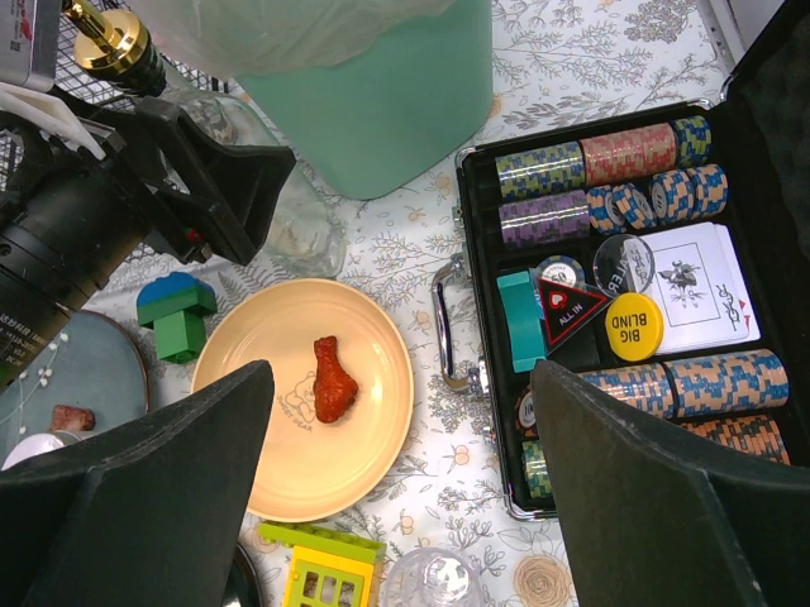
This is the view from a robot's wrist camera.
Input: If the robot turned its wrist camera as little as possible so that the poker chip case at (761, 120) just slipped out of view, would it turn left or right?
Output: Left
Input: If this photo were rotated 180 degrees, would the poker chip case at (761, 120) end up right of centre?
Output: No
